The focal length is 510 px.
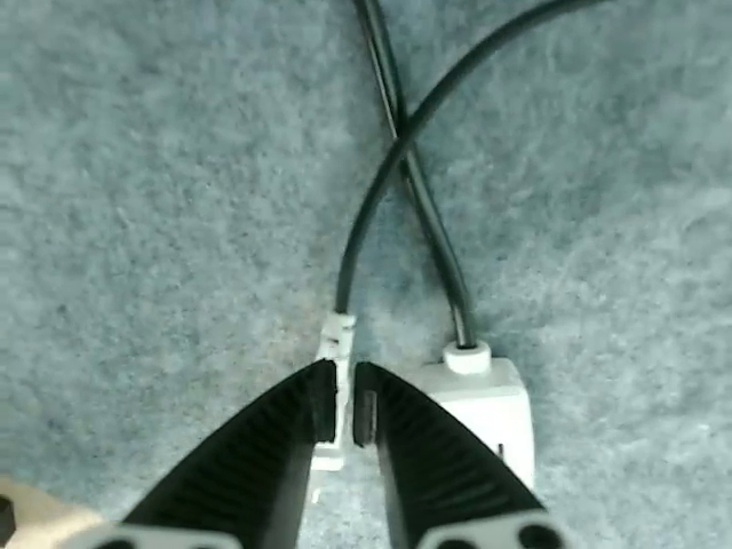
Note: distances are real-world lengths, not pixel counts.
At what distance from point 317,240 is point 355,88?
38 mm

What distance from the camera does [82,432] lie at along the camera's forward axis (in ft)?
0.489

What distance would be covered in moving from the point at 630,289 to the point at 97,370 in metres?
0.147

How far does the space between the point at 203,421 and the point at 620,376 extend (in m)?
0.123

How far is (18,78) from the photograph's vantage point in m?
0.112

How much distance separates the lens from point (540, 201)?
13.0 cm

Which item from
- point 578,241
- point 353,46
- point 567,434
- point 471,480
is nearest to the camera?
point 471,480

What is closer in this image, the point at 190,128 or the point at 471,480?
the point at 471,480

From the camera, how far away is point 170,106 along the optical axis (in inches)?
4.56

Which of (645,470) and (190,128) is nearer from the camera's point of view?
(190,128)

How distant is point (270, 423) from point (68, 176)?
0.075 metres

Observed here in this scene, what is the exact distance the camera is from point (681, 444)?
16.4cm

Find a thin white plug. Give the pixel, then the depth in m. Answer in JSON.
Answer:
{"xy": [340, 334], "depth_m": 0.137}

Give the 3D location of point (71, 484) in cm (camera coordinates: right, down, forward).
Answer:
(-9.3, 6.3, 15.6)

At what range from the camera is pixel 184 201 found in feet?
0.409

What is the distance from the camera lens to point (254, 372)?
0.145 meters

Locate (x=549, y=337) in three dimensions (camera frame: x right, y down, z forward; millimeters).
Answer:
(48, 18, 146)

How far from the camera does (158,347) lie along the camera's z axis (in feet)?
0.458
